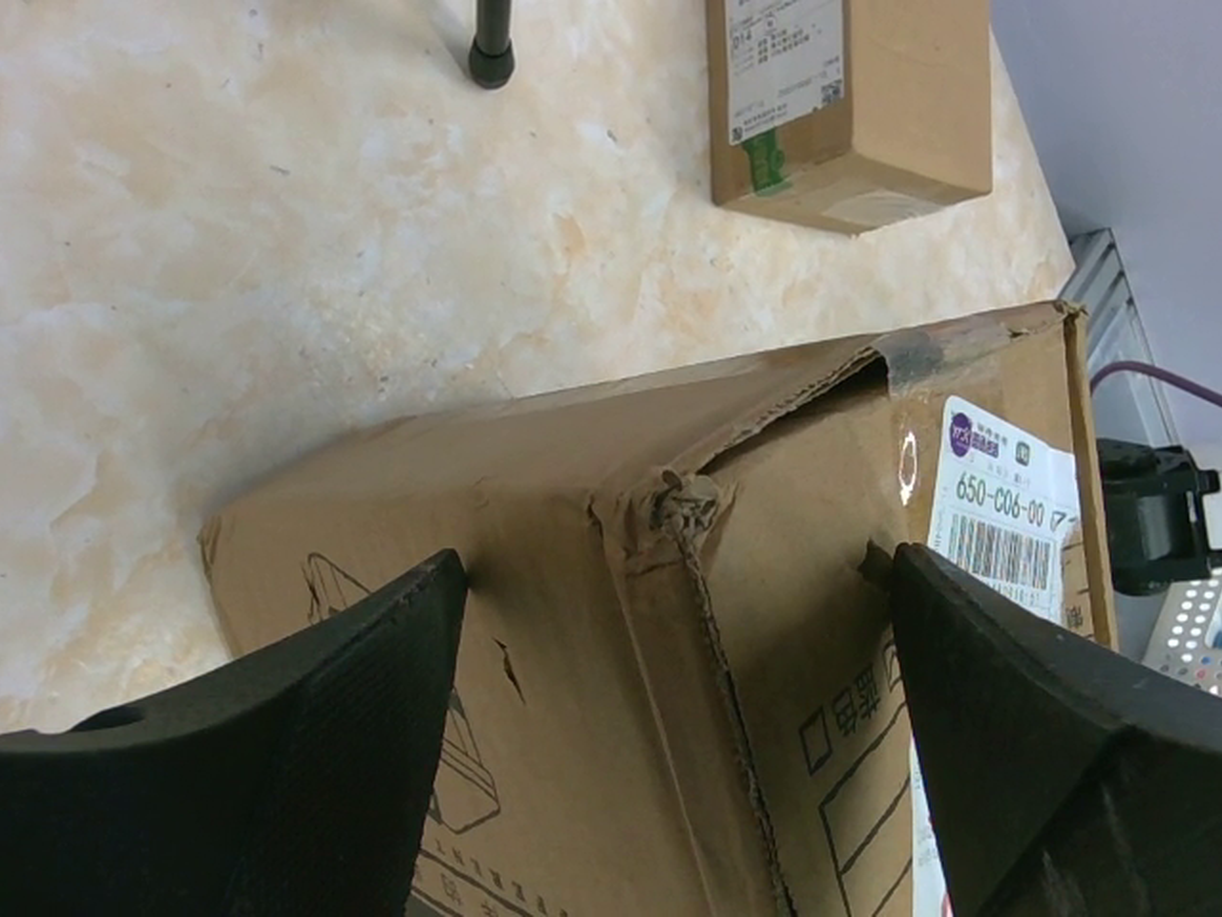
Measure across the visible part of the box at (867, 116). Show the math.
Actual size ~ 14.6 cm
Edges: (711, 116), (990, 116)
Size in the image = 990 - 711 = 279 px
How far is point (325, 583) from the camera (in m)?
0.211
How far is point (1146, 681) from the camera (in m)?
0.088
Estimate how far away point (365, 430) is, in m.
0.324
